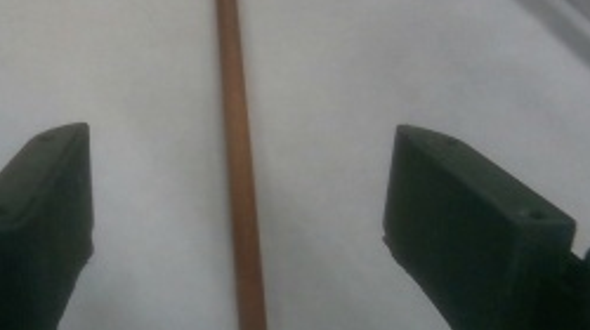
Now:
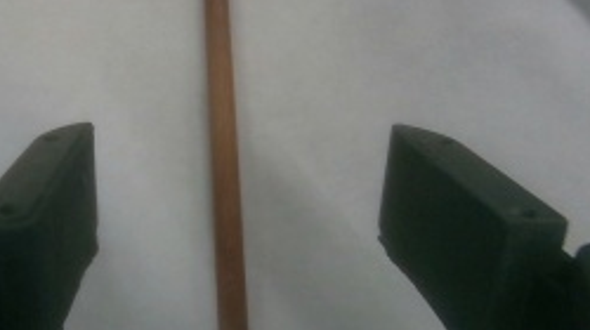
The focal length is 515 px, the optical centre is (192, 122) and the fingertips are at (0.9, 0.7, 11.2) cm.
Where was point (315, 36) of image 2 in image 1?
[321, 74]
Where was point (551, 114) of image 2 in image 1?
[548, 143]
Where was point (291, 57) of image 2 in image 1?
[299, 94]
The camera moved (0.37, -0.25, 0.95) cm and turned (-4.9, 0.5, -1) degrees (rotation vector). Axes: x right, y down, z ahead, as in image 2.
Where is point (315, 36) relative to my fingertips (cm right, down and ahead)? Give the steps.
Match in image 1: (321, 74)
Lens distortion: small
With the camera's turn undone = (321, 74) rotated by (4.9, -0.5, 1) degrees = (319, 32)
Disparity in x = 319 - 315 = 4 px, too small to triangulate
Depth ≈ 14.8 cm
Right of the camera = (x - centre x) × depth / focal length = (315 - 192) × 14.8 / 515 = 3.5 cm
Down from the camera = (y - centre y) × depth / focal length = (36 - 122) × 14.8 / 515 = -2.5 cm
From the fingertips = (right, down, depth) - fingertips = (3.5, -2.5, 14.8) - (0.9, 0.7, 11.2) = (2.6, -3.2, 3.6) cm
Between the fingers? no
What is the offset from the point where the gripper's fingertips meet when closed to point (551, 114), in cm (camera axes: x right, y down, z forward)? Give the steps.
Match in image 1: (548, 143)
Lens distortion: small
With the camera's turn undone = (548, 143) rotated by (4.9, -0.5, 1) degrees = (541, 105)
Disparity in x = 541 - 551 = -10 px
Pixels from centre = 541 - 192 = 349 px
Depth = (focal length × move right - pixels from centre × move ahead) / disparity = (515 × 0.37 - 349 × 0.95) / (-10) = (190.55 - 331.55) / (-10) = -141 / (-10) = 14.1 cm
Right of the camera = (x - centre x) × depth / focal length = (551 - 192) × 14.1 / 515 = 9.8 cm
Down from the camera = (y - centre y) × depth / focal length = (114 - 122) × 14.1 / 515 = -0.2 cm
From the fingertips = (right, down, depth) - fingertips = (9.8, -0.2, 14.1) - (0.9, 0.7, 11.2) = (8.9, -0.9, 2.9) cm
Between the fingers? no
